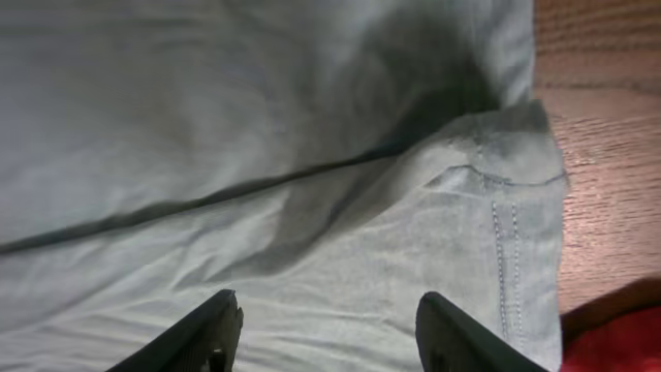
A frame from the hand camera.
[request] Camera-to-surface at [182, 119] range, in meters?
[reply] 0.121
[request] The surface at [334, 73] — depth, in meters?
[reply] 0.107
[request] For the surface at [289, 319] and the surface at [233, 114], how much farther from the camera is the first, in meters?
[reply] 0.049
